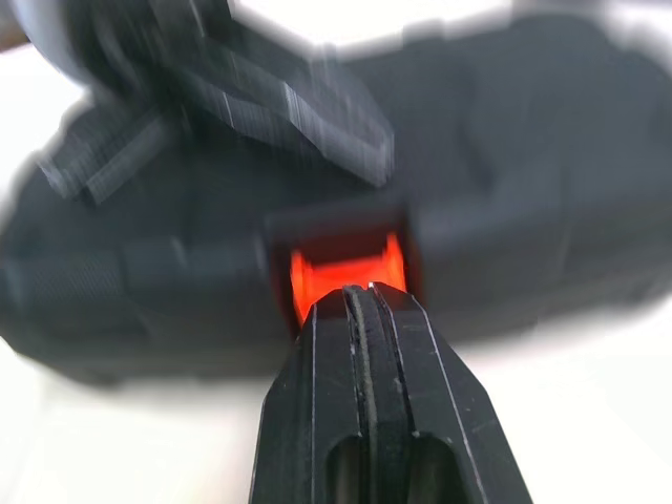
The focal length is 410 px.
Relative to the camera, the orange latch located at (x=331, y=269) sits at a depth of 10 cm.
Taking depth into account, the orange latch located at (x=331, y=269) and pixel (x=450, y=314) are 3 cm apart.
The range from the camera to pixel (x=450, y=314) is 11 cm.
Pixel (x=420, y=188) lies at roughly 10 cm from the camera.
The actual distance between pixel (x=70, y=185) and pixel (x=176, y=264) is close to 4 cm.
